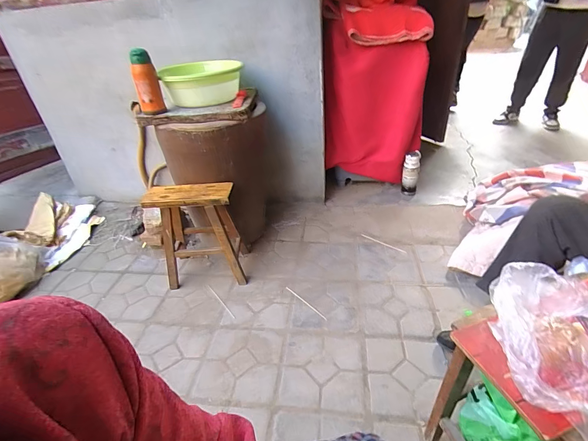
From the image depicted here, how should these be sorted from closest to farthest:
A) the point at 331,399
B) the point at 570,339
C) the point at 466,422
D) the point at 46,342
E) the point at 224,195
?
the point at 46,342, the point at 570,339, the point at 466,422, the point at 331,399, the point at 224,195

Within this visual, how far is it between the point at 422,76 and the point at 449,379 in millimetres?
1291

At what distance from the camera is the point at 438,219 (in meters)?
1.45

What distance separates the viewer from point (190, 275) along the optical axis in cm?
131.5

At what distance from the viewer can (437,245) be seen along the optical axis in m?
1.37

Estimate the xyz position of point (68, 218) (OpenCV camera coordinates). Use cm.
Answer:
(-117.3, -0.8, 163.6)

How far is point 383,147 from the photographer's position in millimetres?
1606

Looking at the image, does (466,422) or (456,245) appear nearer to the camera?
(466,422)

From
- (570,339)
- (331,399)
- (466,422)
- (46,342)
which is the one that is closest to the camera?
(46,342)

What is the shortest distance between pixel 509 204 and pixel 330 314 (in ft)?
2.69

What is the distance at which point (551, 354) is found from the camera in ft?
1.40

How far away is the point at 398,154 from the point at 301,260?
756 millimetres

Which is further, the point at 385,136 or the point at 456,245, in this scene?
the point at 385,136

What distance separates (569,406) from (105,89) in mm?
1837

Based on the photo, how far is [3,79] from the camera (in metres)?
1.87

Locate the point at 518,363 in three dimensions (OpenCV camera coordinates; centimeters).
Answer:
(28.4, 18.0, 39.6)

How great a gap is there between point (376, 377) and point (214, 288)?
675mm

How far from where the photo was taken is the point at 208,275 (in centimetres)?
131.0

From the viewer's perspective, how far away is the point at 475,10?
2181 millimetres

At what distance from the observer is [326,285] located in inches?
48.50

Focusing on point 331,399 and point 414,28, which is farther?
point 414,28

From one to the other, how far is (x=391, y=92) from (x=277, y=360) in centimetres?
126.5

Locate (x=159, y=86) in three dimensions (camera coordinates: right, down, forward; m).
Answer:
(-0.484, -0.481, 1.131)
